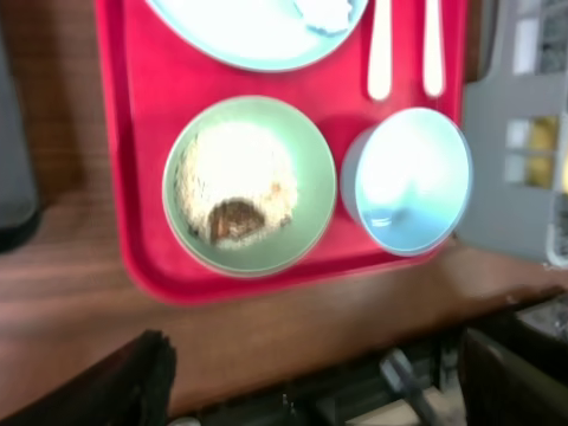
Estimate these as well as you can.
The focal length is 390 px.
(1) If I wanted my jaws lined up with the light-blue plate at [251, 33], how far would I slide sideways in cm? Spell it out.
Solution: Five centimetres left
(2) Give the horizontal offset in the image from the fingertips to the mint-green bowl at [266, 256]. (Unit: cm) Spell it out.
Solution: Four centimetres left
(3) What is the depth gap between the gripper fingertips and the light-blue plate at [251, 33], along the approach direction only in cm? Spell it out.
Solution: Twenty-four centimetres
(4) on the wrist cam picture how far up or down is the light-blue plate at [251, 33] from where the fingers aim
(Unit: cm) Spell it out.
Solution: Seven centimetres up
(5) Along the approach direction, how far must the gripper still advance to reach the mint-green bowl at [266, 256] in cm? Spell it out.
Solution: Seventeen centimetres
